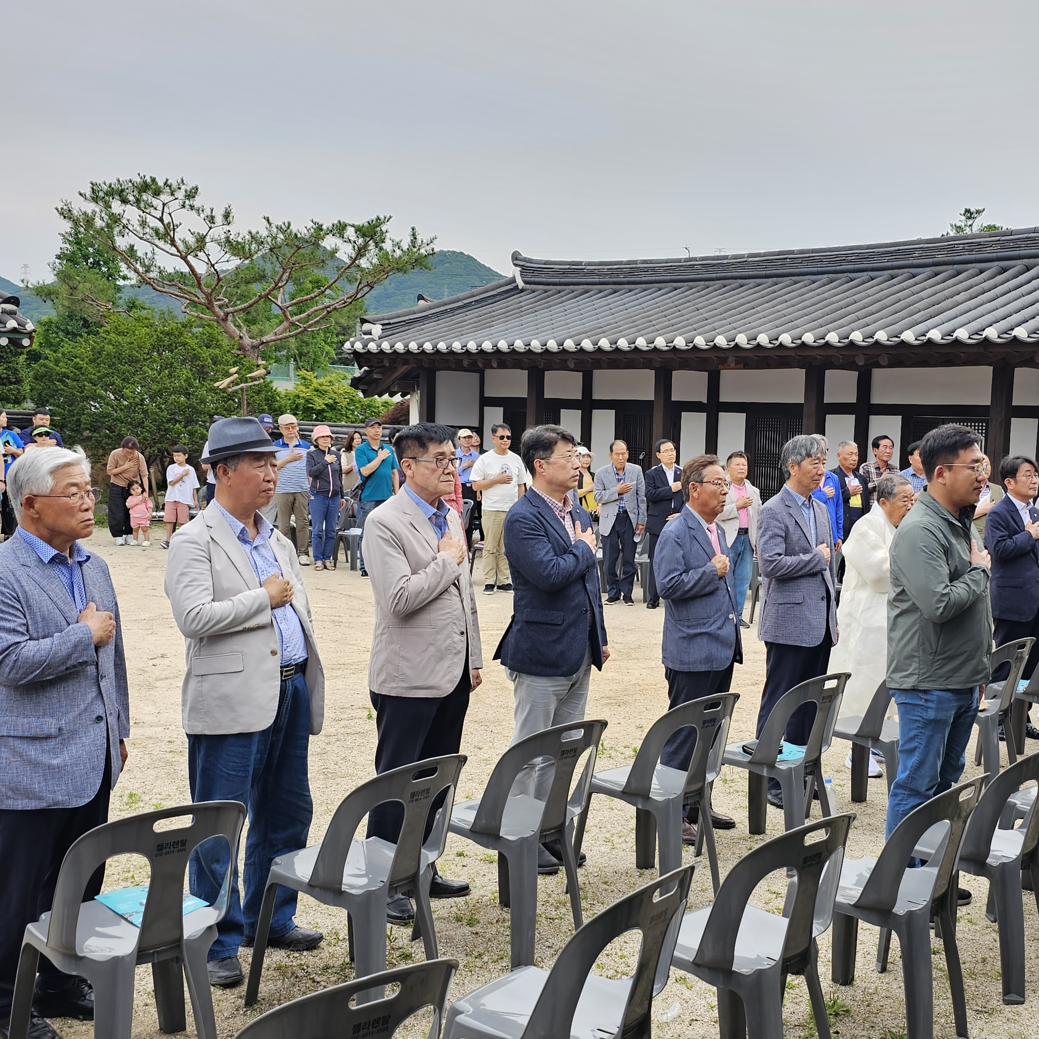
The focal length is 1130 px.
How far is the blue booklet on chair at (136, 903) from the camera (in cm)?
307.0
